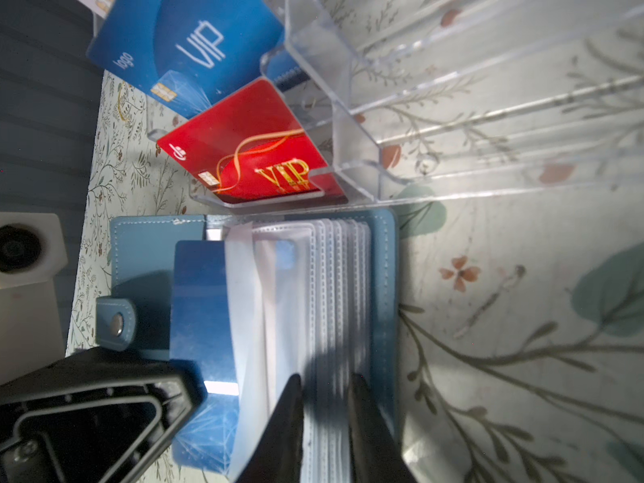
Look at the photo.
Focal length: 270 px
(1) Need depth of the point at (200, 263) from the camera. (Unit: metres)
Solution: 0.11 m
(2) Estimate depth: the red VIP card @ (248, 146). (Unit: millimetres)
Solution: 108 mm
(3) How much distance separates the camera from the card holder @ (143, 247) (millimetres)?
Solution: 145 mm
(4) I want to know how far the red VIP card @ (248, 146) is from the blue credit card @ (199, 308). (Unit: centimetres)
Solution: 6 cm
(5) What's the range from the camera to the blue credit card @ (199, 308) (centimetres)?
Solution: 11 cm
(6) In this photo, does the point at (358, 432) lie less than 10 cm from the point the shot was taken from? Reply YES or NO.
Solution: YES
